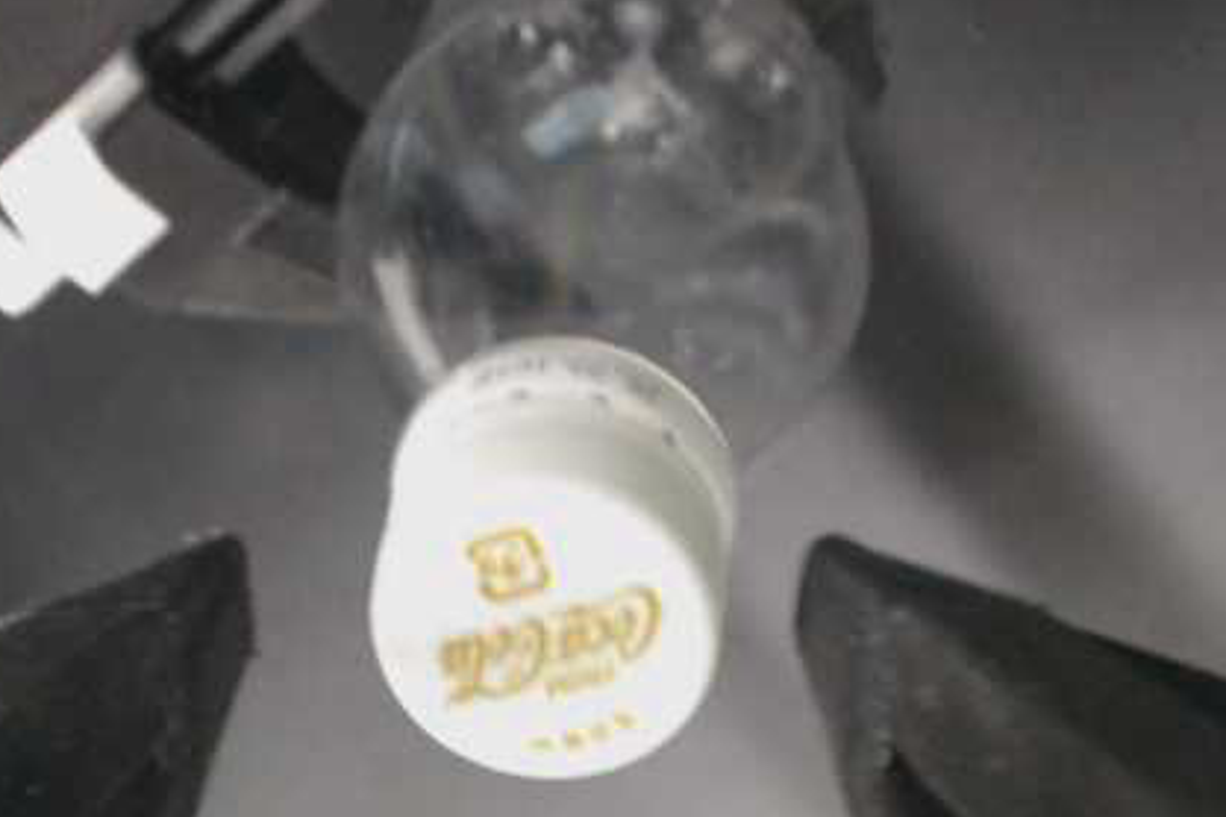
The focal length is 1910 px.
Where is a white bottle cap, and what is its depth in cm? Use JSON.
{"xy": [563, 480], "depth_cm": 16.2}
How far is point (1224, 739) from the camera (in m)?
0.100
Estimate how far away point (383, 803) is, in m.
0.427
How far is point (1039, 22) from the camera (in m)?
0.321
